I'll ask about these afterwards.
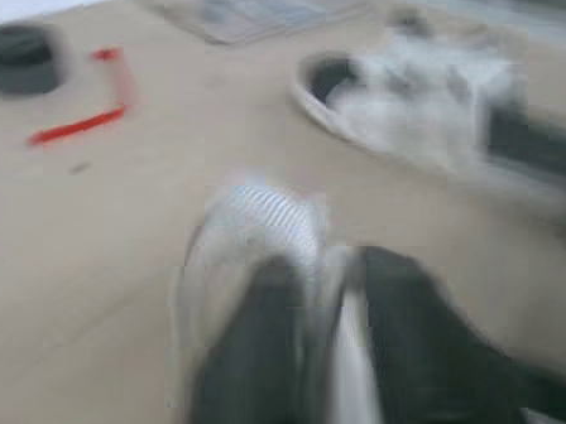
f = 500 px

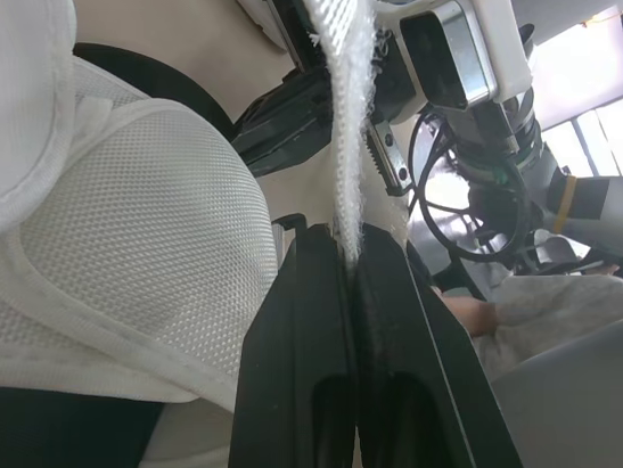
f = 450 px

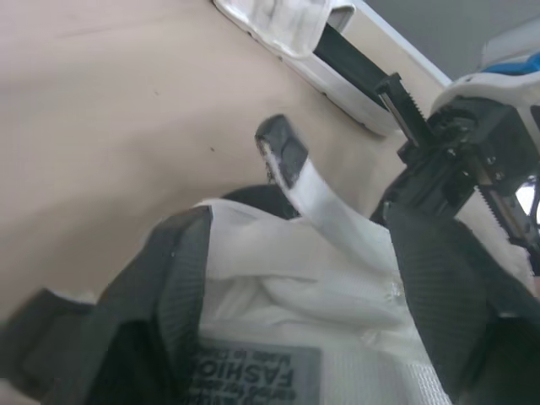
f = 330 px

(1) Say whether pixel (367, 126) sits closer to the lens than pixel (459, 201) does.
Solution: nope
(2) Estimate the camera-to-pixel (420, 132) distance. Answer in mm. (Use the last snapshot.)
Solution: 191 mm
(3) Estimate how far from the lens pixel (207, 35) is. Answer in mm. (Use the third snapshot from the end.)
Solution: 533 mm
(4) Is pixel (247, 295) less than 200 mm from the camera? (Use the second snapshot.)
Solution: yep
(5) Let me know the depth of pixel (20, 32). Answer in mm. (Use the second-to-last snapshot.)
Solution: 83 mm
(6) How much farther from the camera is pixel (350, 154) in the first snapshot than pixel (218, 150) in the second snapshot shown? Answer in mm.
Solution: 246 mm
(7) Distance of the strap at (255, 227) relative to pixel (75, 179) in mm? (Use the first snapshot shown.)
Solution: 270 mm
